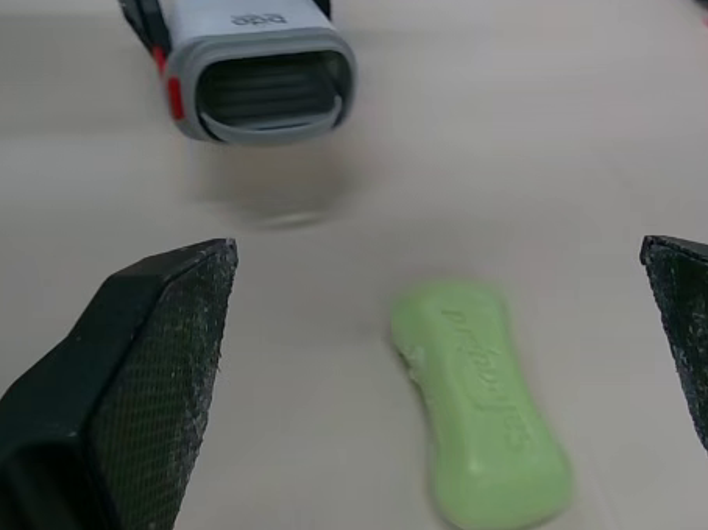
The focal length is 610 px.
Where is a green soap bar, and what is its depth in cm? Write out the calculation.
Position in the image: (499, 469)
Edge pixels: (436, 283), (517, 528)
Apparent span = √((517 − 436)² + (528 − 283)²) = 258 px
Real span ≈ 8.0 cm
Depth = focal length × real span ÷ apparent span = 610 × 8.0 ÷ 258 = 18.9 cm
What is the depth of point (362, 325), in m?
0.210
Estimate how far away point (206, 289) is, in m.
0.088
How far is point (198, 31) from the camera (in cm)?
21.1
